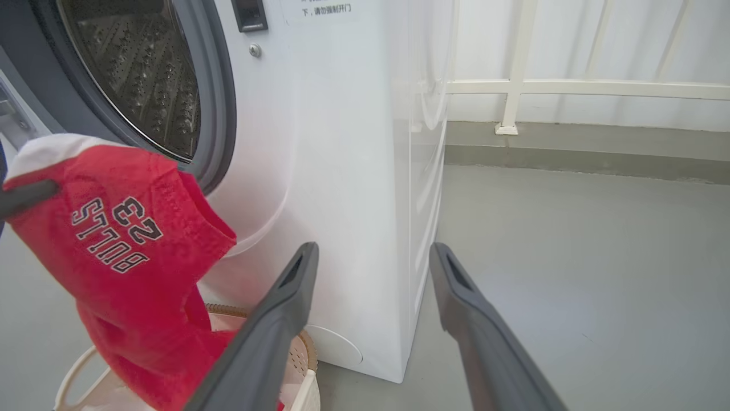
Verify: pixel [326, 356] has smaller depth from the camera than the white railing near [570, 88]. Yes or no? yes
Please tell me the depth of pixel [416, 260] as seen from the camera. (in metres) The camera is 0.36 metres from pixel [416, 260].
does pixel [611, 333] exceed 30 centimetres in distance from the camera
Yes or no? yes
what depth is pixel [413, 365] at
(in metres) 0.46 metres.
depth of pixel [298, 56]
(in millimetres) That's 173 millimetres.
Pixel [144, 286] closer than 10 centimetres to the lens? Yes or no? no
